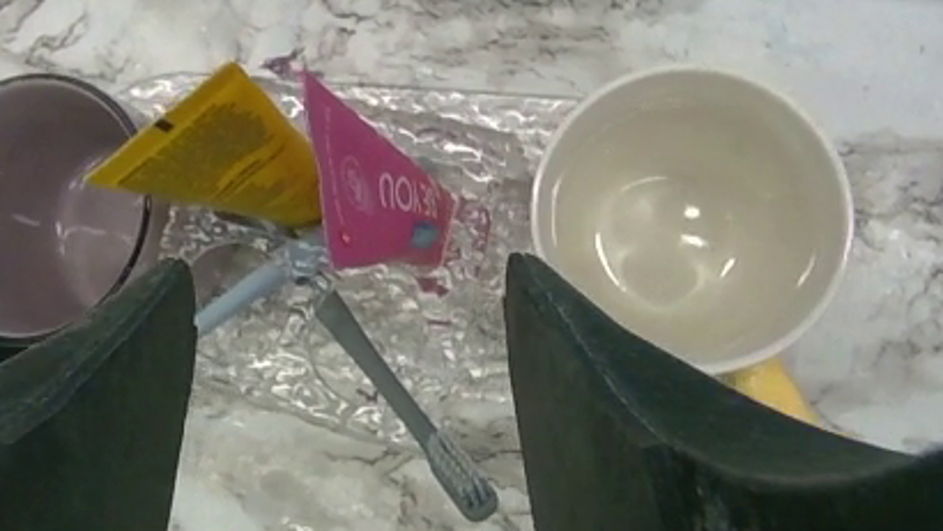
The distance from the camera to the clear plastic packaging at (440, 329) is 13.6 in.
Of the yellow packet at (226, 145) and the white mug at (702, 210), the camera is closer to the yellow packet.
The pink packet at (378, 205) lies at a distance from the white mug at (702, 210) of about 5.8 in.
